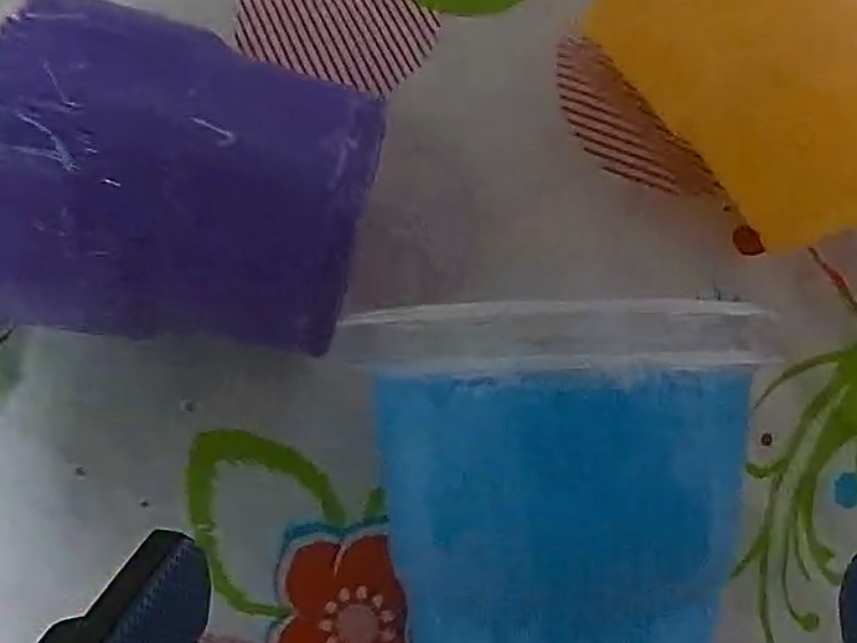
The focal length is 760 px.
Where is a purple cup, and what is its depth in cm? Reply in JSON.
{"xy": [143, 179], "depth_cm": 11.0}
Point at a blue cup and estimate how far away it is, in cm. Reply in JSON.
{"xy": [563, 453], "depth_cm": 10.7}
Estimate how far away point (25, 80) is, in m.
0.101
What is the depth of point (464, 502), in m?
0.111
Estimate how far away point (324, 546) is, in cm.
15.5
